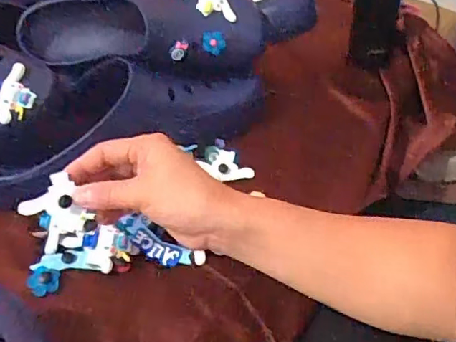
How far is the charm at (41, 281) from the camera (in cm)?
44.4
